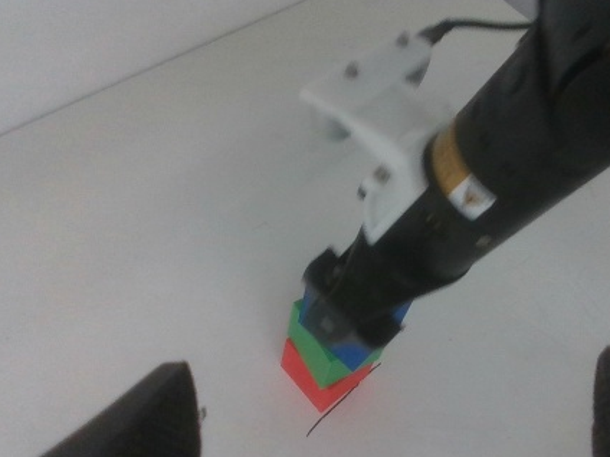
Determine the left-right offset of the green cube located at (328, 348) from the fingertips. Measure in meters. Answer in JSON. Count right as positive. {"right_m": -0.037}
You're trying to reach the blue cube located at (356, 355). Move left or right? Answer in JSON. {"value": "left"}
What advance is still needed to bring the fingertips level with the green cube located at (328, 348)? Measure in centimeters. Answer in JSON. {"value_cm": 26.8}
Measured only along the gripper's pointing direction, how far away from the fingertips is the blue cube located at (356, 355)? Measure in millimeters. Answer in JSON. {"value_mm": 271}
